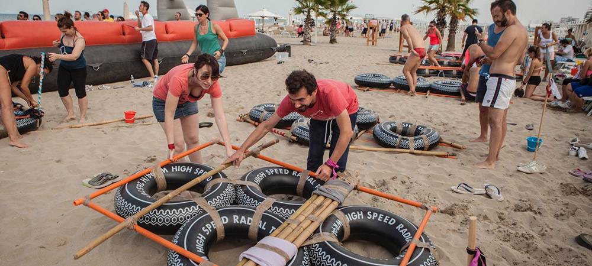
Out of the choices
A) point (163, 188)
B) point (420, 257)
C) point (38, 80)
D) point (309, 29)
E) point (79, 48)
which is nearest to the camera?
point (420, 257)

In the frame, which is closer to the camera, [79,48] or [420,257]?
[420,257]

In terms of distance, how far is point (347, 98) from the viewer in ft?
10.6

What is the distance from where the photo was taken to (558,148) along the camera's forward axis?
5211 millimetres

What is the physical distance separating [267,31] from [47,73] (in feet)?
88.7

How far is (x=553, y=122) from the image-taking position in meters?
6.47

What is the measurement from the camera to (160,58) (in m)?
9.53

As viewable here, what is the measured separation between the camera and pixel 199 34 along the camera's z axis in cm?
605

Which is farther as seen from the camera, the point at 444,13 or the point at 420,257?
the point at 444,13

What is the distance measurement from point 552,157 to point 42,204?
20.5 ft

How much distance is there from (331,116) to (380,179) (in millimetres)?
1381

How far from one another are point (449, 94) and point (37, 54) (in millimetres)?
9049

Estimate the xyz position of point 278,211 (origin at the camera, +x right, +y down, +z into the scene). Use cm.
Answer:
(-14, 65, 289)

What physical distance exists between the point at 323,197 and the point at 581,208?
280 cm

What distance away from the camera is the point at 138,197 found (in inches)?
114

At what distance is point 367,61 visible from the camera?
14094 mm

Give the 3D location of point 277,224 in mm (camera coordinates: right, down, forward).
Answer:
(-138, 700, 2664)

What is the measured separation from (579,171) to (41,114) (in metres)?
7.54

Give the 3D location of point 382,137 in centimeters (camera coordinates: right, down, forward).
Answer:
(125, 6, 507)

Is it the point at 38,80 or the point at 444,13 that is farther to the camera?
the point at 444,13

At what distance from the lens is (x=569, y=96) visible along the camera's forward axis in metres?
7.41

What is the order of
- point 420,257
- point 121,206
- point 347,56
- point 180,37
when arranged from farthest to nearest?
point 347,56 > point 180,37 > point 121,206 > point 420,257

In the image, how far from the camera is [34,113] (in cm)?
525
